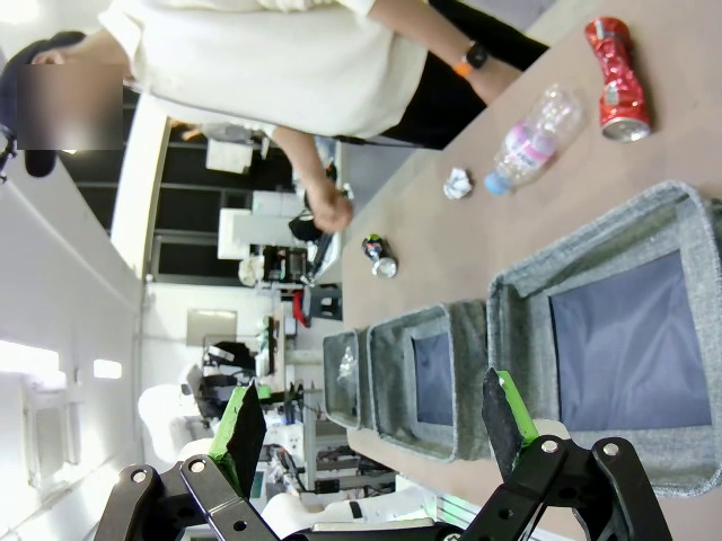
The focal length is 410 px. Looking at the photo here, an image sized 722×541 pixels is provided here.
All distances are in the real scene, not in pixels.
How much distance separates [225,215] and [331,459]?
319.7 cm

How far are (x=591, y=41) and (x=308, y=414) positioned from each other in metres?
2.257

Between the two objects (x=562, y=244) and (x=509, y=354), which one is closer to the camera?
(x=562, y=244)

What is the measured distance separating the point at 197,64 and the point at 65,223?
2.798 meters

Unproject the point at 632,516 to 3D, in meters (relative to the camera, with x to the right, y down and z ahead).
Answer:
(0.057, 0.050, 0.062)

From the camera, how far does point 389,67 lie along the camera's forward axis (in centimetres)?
62.7

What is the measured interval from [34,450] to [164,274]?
350.0 cm

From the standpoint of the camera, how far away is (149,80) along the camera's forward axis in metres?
0.607

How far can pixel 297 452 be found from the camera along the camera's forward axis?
2.293 metres

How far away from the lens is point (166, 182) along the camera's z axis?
16.798 feet

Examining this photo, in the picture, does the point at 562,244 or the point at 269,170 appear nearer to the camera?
the point at 562,244

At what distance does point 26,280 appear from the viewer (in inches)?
78.82

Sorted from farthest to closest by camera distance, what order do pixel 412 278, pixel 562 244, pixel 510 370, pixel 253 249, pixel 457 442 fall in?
pixel 253 249
pixel 412 278
pixel 457 442
pixel 510 370
pixel 562 244

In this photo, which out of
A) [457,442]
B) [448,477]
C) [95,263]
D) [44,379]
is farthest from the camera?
[95,263]

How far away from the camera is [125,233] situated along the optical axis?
4706 mm

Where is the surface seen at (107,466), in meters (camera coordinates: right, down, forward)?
(-2.411, 1.788, 3.170)

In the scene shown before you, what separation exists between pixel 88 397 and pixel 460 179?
3.648 metres

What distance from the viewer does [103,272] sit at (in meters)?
3.449

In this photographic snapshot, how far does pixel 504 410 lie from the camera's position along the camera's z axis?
115 millimetres

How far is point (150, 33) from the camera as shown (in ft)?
1.722

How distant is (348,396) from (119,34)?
3.275ft

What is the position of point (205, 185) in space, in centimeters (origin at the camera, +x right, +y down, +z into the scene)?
(-210.4, -130.7, 533.7)

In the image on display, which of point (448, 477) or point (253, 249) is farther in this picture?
point (253, 249)
